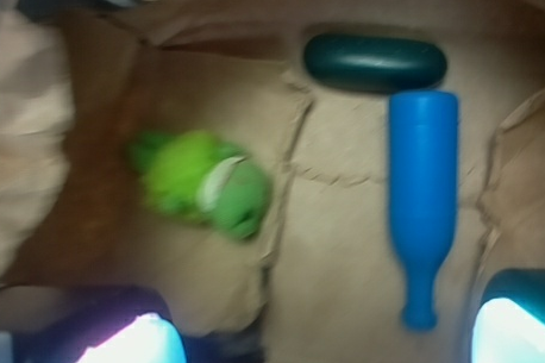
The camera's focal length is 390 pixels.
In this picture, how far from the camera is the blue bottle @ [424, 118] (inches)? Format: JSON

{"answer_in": 6.7}

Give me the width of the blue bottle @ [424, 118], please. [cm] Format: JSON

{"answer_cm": 3.0}

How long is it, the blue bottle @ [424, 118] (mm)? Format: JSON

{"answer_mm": 110}

